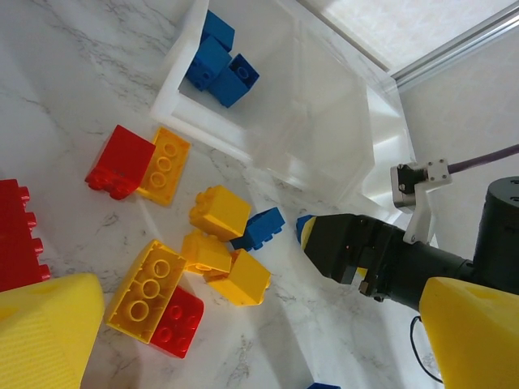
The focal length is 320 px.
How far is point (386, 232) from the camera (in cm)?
25.6
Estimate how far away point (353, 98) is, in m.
0.420
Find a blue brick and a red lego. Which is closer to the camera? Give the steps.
Blue brick: at (212, 60), depth ≈ 31.0 cm
Red lego: at (117, 172), depth ≈ 21.9 cm
Depths: 21.9 < 31.0
Closer: red lego
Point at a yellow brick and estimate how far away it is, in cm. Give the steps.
Position in the image: (139, 301)
Opposite edges: (124, 332), (166, 247)
Span in pixels = √((166 - 124)² + (332 - 247)²) = 95 px
Real span ≈ 6.2 cm
Depth = focal length × real span / span in pixels = 320 × 6.2 / 95 = 20.9 cm
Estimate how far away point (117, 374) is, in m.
0.211
